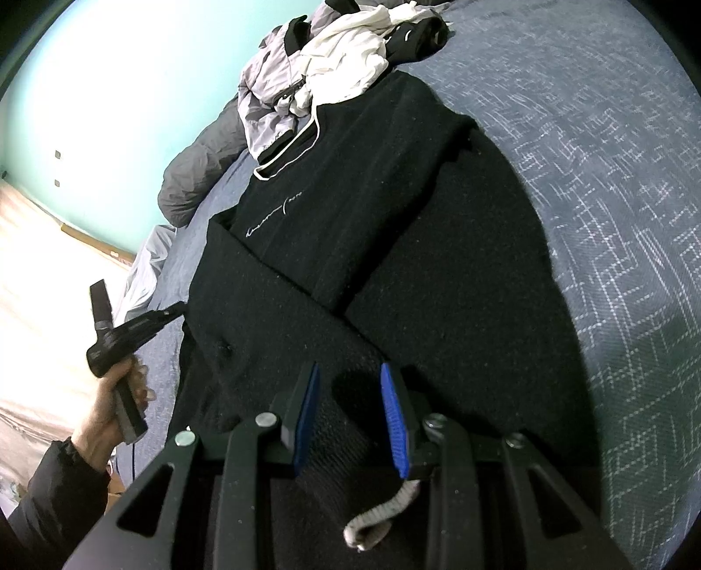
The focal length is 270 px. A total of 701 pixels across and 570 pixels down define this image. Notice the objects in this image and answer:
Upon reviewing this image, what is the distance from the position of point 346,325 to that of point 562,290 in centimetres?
10.8

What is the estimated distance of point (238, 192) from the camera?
0.54m

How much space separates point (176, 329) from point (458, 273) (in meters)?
0.52

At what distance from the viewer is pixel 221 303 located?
265mm

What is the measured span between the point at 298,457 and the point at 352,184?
0.612 ft

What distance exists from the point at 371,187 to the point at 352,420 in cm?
13.4

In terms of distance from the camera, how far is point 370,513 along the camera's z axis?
8.5 centimetres

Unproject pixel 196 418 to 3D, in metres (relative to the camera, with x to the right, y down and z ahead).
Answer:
(-0.165, 0.129, 0.234)

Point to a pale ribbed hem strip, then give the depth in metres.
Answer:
(382, 517), 0.082 metres

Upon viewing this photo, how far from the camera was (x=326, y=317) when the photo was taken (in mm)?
155

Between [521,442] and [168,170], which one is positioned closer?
[521,442]

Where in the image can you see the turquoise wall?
(109,88)

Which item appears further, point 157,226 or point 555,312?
point 157,226

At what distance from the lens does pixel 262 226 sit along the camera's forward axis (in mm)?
290

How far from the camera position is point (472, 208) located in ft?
0.39

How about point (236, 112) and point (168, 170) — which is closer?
point (236, 112)

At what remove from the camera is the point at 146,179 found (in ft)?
3.37

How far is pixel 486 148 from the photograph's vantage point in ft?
0.40

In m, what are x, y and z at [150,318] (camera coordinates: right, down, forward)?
(-0.247, 0.025, 0.264)
